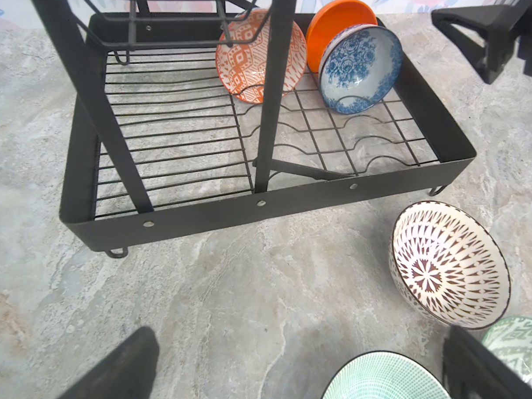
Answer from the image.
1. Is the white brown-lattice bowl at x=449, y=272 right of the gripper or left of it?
right
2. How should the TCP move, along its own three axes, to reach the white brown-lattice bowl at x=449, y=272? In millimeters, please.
right 161 mm, down 142 mm and forward 172 mm
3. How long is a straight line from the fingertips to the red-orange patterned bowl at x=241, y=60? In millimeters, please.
377 mm
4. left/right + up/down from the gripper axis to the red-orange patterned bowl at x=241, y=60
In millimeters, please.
left 76 mm and up 34 mm
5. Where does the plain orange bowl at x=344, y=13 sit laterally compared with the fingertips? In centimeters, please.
right 6.6 cm
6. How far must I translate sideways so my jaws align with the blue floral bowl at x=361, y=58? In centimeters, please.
right 9.4 cm
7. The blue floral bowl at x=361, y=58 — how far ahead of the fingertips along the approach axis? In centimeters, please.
39.0 cm
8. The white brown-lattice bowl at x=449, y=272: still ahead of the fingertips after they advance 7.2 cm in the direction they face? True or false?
true
